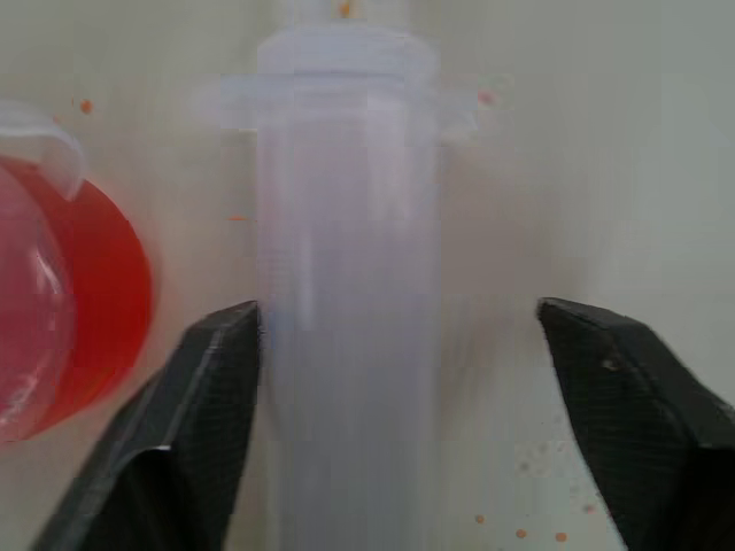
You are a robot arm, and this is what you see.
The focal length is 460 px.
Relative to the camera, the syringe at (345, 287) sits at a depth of 90mm.
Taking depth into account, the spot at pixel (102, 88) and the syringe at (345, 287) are 77mm apart.
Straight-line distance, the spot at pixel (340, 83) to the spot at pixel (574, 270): 66mm.
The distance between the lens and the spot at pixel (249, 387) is 82mm.
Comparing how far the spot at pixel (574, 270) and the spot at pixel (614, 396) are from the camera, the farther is the spot at pixel (574, 270).
